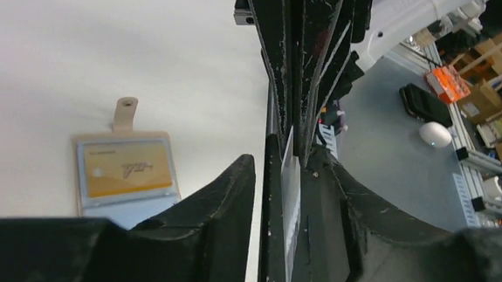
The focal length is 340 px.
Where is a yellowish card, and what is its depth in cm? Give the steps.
Location: (119, 168)
Edges: (85, 171), (168, 160)
Span in pixels = sqrt((168 - 85)**2 + (171 - 160)**2) = 84 px
Real span ~ 8.7 cm
Distance = focal length * real span / span in pixels = 340 * 8.7 / 84 = 35.2 cm
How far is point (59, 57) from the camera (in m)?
0.396
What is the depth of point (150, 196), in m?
0.375
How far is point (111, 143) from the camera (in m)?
0.377
